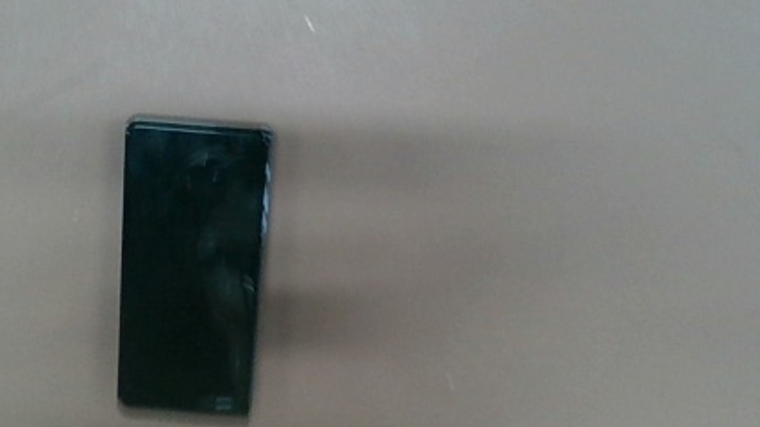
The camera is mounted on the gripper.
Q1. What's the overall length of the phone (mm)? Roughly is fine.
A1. 154 mm.

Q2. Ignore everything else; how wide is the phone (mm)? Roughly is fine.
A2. 69 mm.

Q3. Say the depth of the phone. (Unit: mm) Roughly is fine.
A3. 336 mm.

